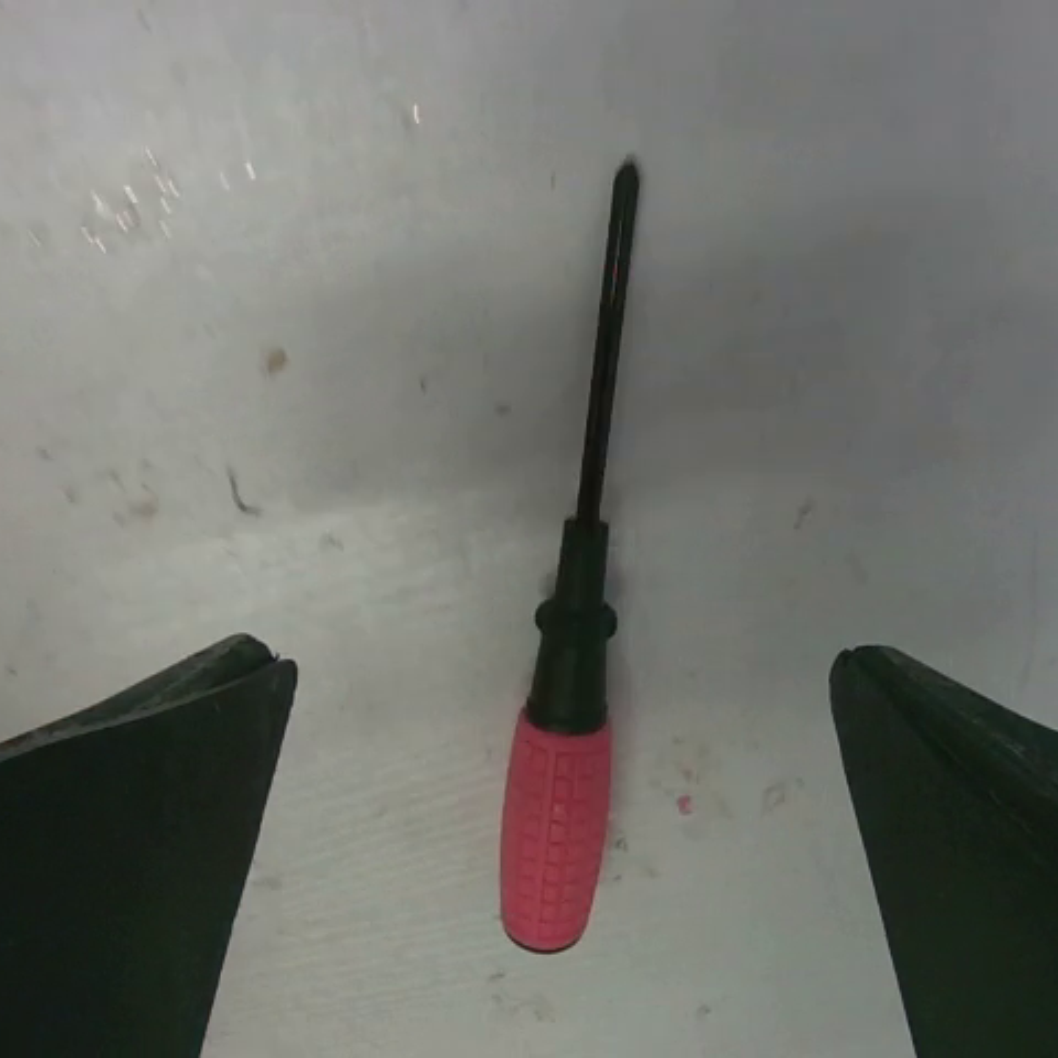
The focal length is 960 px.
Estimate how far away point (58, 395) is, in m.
0.178
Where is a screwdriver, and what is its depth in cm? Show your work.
Location: (558, 748)
Edges: (539, 951), (632, 159)
Size in pixels = sqrt((632 - 539)**2 + (951 - 159)**2) = 797 px
Real size ~ 16.4 cm
Distance = focal length * real size / size in pixels = 960 * 16.4 / 797 = 19.8 cm
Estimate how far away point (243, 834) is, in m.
0.128
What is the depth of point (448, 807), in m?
0.218
